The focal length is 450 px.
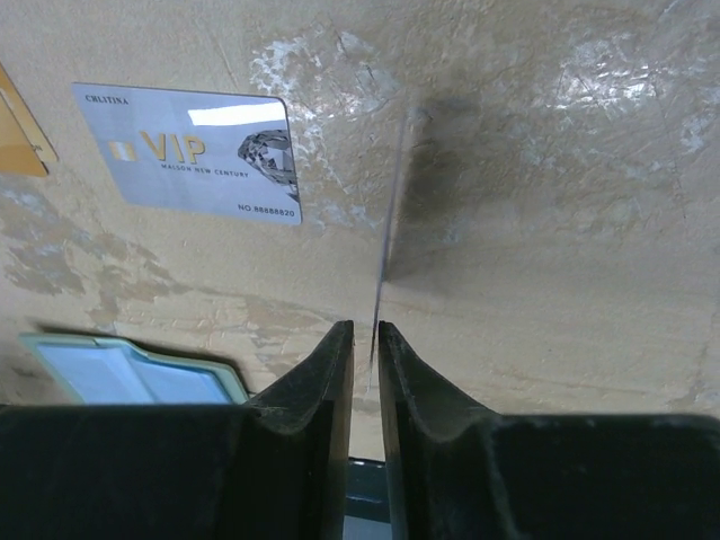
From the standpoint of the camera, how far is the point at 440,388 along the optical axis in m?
0.089

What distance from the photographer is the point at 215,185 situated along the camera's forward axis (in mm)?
182

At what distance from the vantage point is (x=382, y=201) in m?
0.168

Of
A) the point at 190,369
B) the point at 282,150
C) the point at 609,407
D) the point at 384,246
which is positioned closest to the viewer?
the point at 282,150

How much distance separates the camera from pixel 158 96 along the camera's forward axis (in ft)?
0.523

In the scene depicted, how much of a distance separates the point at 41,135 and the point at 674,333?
0.275m

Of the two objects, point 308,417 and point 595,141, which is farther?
point 595,141

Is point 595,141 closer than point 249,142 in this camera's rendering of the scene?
Yes

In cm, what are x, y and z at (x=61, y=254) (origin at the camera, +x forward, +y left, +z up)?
(24.3, 16.3, 0.9)

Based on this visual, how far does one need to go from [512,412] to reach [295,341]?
0.417ft

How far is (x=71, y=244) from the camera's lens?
234 mm

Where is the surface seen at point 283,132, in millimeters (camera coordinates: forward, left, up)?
(157, 27, 48)

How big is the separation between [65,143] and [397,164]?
0.140 meters

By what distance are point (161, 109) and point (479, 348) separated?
6.71 inches

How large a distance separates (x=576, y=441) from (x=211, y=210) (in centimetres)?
18.4

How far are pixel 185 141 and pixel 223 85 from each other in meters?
0.032

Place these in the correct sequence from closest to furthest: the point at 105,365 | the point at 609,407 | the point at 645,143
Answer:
1. the point at 645,143
2. the point at 609,407
3. the point at 105,365

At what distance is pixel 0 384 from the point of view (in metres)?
0.413

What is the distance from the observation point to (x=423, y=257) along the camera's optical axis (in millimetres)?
182

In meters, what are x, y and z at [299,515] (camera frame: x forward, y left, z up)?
(0.060, 0.008, -0.034)

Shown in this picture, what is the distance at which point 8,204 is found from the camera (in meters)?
0.224

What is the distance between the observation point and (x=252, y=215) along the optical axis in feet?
0.618

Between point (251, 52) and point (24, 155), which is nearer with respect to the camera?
point (251, 52)
